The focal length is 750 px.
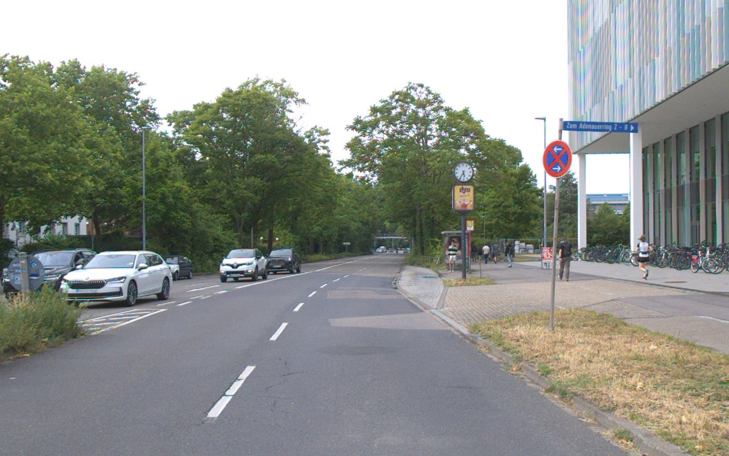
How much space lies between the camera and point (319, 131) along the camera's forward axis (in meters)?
62.5

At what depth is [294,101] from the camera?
77521mm

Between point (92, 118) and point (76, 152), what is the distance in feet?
47.2

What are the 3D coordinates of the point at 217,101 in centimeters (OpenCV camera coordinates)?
(-1199, -976, 6174)

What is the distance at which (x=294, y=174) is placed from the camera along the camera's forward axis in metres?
72.9

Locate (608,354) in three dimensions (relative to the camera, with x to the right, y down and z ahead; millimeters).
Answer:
(3356, 1649, 10274)

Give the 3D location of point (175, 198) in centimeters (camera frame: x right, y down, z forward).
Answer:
(-1159, -173, 4644)

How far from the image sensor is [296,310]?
802 inches

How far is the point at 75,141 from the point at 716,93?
1330 inches

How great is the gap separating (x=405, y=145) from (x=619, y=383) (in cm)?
6644

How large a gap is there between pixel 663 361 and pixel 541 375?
188cm

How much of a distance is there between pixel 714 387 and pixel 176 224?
138 feet

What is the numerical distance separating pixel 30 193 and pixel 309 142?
23.3 meters

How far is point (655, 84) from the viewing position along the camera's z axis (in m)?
38.5

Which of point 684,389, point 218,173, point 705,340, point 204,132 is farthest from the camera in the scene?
point 218,173

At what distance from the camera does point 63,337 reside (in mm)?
12300

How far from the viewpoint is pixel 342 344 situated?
12.9m

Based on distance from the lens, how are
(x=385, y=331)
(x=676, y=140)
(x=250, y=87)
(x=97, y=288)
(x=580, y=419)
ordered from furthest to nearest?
(x=250, y=87) > (x=676, y=140) > (x=97, y=288) > (x=385, y=331) > (x=580, y=419)

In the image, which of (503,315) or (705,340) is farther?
(503,315)

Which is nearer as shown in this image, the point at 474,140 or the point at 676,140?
the point at 676,140

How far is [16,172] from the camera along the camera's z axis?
3713cm

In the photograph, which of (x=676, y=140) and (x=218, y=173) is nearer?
(x=676, y=140)

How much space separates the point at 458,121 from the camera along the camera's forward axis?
240 ft
